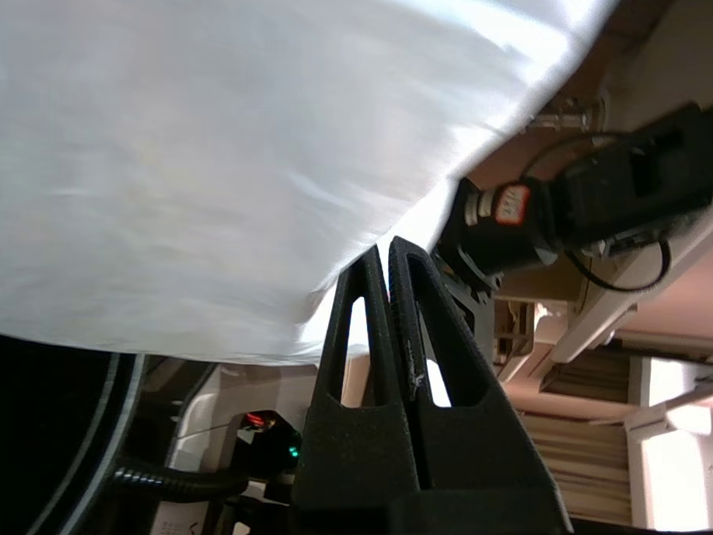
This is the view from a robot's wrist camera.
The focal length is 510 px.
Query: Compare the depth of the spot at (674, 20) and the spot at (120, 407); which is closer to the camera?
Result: The spot at (120, 407) is closer to the camera.
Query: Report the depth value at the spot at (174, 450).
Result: It's 34.8 centimetres away.
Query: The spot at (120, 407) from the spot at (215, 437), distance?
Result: About 17.2 centimetres, straight-line.
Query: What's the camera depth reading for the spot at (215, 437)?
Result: 41.7 centimetres or so.
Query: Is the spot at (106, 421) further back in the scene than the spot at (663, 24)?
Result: Nope.
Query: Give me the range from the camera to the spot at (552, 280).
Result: Its depth is about 114.0 centimetres.
